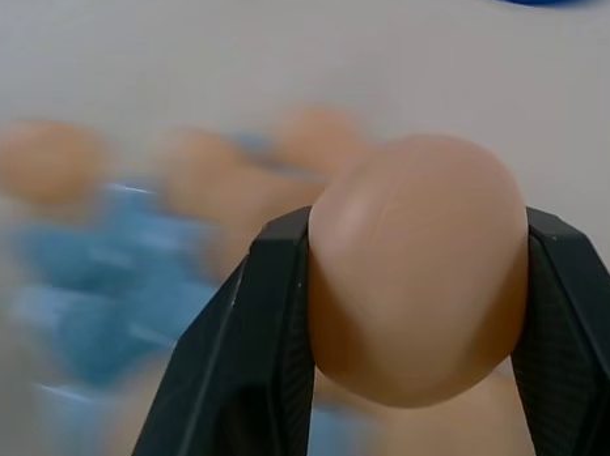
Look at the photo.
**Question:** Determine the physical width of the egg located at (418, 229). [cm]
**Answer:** 3.3 cm.

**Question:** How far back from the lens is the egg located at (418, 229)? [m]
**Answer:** 0.075 m.

